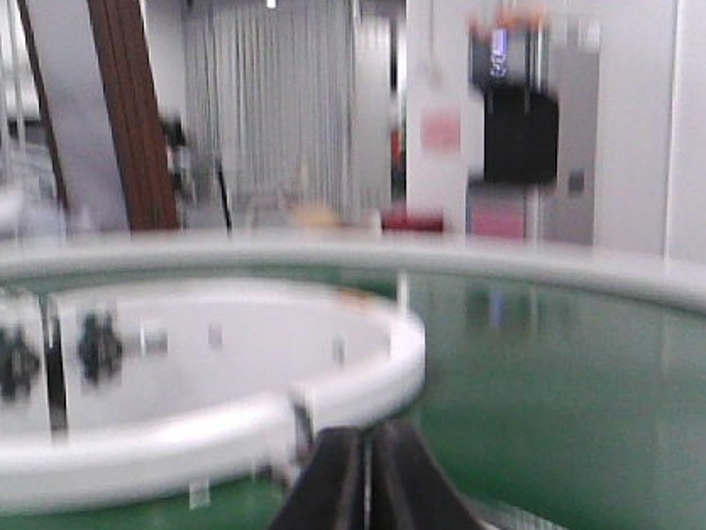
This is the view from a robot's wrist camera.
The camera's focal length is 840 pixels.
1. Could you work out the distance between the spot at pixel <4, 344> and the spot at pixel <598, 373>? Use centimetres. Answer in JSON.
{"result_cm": 69.5}
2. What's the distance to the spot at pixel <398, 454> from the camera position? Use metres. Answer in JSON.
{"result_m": 0.109}
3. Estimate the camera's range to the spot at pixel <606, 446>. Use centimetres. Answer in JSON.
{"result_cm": 70.1}
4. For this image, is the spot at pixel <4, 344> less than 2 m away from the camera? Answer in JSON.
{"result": true}
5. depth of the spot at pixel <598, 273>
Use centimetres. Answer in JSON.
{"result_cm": 133.4}
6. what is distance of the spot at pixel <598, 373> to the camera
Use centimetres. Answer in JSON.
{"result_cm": 89.3}
